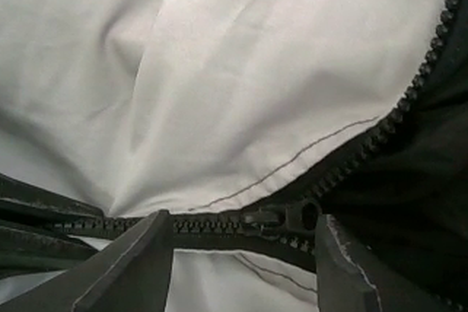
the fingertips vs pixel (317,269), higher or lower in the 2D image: higher
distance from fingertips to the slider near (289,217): 2.4 cm
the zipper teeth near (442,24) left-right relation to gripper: right
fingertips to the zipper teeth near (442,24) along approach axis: 3.7 cm
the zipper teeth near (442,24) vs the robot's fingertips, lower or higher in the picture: higher
